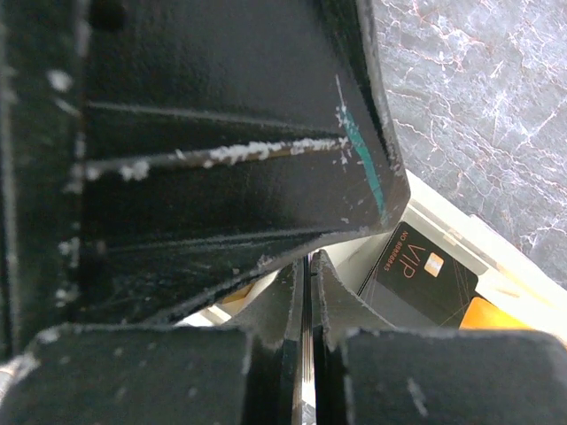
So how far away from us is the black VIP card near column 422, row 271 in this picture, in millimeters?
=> 188
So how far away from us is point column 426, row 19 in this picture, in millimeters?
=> 209
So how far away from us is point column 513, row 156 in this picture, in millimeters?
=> 210
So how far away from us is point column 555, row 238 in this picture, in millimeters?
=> 210
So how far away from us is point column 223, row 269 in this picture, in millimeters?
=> 64
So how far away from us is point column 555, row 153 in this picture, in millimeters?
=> 210
